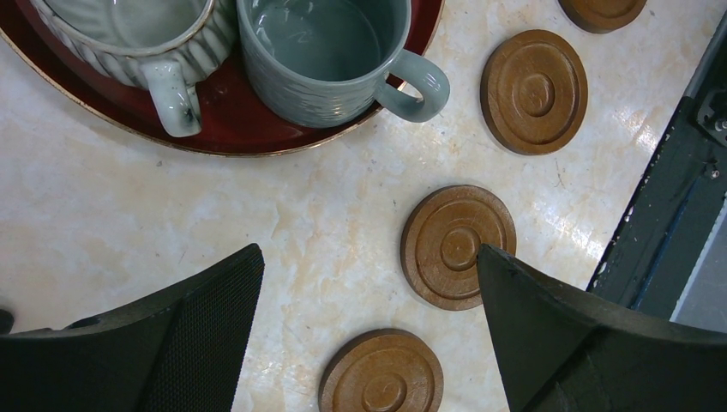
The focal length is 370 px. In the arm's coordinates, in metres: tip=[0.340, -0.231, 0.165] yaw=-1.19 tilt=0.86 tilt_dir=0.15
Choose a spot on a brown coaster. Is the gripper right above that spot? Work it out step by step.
Brown coaster: pixel (533, 89)
Spot straight below the gripper: (321, 222)
Error right in the image ~ 0.190 m
Error up in the image ~ 0.117 m
Image right, in the arm's axes = (cos(yaw), sin(yaw)) = (cos(-1.19), sin(-1.19)) = (0.372, -0.928)
Image up, in the arm's axes = (-sin(yaw), cos(yaw)) = (0.928, 0.372)
Move = error right * image right + error up * image up = 0.190 * (0.372, -0.928) + 0.117 * (0.928, 0.372) = (0.179, -0.133) m
Target = tip + move = (0.340, -0.231) + (0.179, -0.133) = (0.519, -0.364) m
Length of the move = sqrt(0.179**2 + (-0.133)**2) = 0.223 m
Lined up (within 0.02 m)? 0.223 >= 0.02, so no
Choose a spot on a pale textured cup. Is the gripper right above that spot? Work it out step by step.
Pale textured cup: pixel (155, 59)
Spot straight below the gripper: (321, 222)
Error right in the image ~ -0.095 m
Error up in the image ~ 0.091 m
Image right, in the arm's axes = (cos(yaw), sin(yaw)) = (cos(-1.19), sin(-1.19)) = (0.372, -0.928)
Image up, in the arm's axes = (-sin(yaw), cos(yaw)) = (0.928, 0.372)
Move = error right * image right + error up * image up = -0.095 * (0.372, -0.928) + 0.091 * (0.928, 0.372) = (0.049, 0.122) m
Target = tip + move = (0.340, -0.231) + (0.049, 0.122) = (0.389, -0.109) m
Length of the move = sqrt(0.049**2 + 0.122**2) = 0.131 m
Lined up (within 0.02 m)? 0.131 >= 0.02, so no
